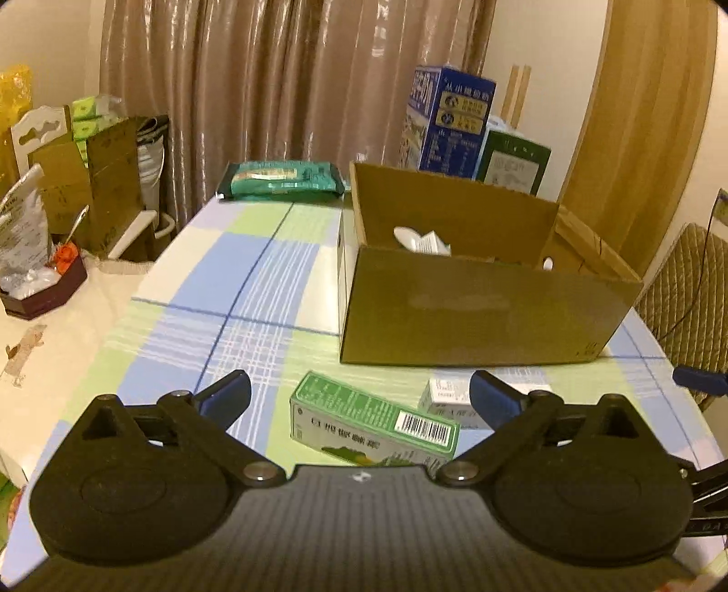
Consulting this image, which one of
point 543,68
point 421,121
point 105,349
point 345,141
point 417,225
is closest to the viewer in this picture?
point 105,349

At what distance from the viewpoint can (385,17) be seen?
1058 mm

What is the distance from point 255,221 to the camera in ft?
1.643

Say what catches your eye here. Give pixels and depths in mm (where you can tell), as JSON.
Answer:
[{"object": "chair", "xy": [686, 283]}, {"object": "brown cardboard box", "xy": [477, 309], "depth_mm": 278}, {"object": "green wipes pack", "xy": [280, 180], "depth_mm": 542}, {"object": "green box", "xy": [373, 421], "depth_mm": 205}]

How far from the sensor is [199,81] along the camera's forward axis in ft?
3.768

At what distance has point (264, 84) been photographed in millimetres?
1203

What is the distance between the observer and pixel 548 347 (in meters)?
0.325

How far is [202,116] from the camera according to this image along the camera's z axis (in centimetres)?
124.1

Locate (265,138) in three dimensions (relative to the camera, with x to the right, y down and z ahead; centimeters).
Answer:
(-41.6, -65.1, 131.7)

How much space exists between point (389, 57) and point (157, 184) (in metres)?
1.119

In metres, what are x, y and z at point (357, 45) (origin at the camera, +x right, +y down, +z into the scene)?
(-0.016, -1.024, 1.152)

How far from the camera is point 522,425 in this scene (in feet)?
0.247

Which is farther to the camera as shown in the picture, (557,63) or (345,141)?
(345,141)

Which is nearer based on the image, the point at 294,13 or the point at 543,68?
the point at 543,68

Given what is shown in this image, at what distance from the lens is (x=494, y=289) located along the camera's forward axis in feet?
0.870

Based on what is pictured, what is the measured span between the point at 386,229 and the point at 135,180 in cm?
111.6

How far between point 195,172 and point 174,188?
13.7 cm

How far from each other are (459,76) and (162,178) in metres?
1.435
